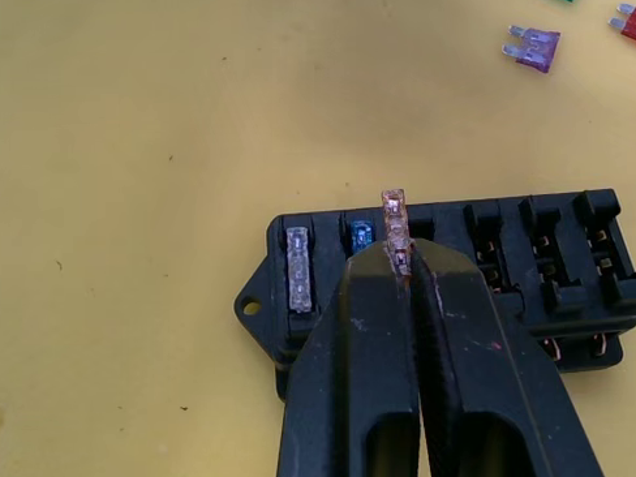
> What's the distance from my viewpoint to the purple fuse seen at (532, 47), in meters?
Maybe 0.18m.
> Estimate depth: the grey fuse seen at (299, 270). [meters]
Depth: 0.13m.
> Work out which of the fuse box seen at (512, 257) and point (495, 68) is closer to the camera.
The fuse box seen at (512, 257) is in front.
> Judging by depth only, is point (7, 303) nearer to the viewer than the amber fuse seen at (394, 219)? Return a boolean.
false
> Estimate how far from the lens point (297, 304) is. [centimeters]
12cm from the camera.
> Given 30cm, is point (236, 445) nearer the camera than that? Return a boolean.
true
